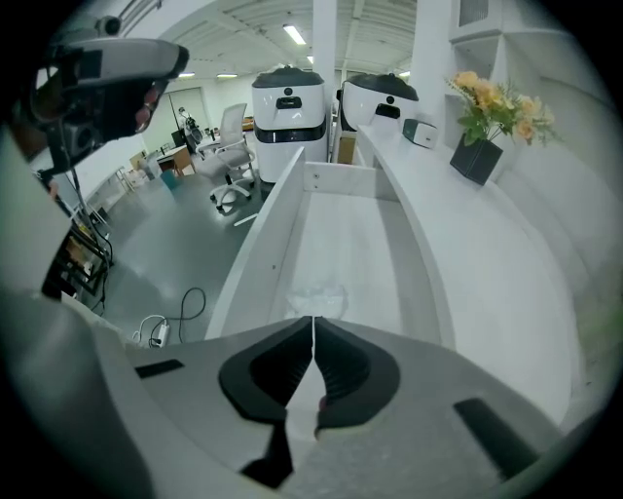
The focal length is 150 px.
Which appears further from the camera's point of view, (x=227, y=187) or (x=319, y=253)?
(x=227, y=187)

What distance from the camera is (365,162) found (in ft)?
1.420

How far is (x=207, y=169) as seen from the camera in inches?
41.78

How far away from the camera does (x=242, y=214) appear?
130.9cm

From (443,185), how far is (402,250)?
0.156m

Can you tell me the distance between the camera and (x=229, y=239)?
1125mm

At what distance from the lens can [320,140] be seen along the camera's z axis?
1018 mm

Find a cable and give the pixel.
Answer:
(166, 317)

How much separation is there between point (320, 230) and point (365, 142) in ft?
1.168

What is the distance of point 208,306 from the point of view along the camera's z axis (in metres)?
0.775

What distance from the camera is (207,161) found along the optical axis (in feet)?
3.622

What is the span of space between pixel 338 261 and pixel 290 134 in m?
1.080

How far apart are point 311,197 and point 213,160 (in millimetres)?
1319

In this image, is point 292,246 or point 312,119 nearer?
point 292,246

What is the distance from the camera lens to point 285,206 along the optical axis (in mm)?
245

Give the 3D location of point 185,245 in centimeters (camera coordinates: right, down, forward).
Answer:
(-117.2, 2.2, 108.0)

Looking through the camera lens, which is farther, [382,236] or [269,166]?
[269,166]

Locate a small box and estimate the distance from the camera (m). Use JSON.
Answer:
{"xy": [421, 132], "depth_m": 0.367}

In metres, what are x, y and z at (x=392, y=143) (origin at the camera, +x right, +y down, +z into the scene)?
(0.241, -0.303, 0.364)
